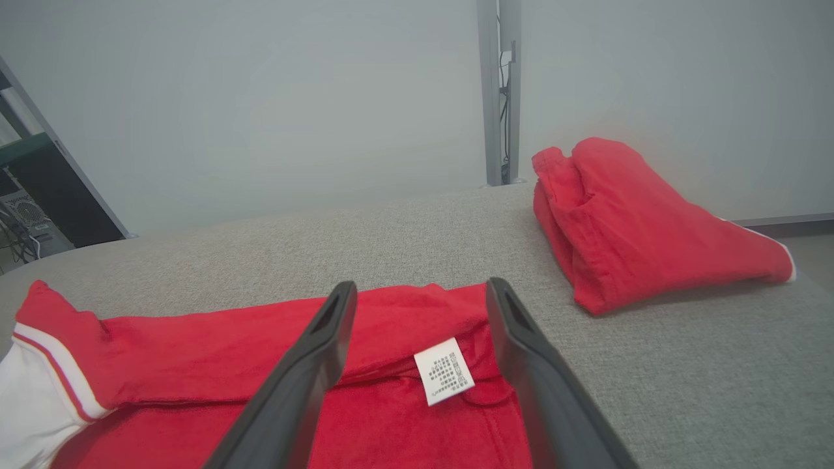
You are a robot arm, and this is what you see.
Input: Which side should I shove the garment at pixel [158, 376] from, left or right, so it slides out of the frame across the more distant side edge?
Output: Left.
Input: Swinging the camera to the right, is the garment at pixel [158, 376] lost from view earlier or later than the middle of the current shot?
Output: Earlier.
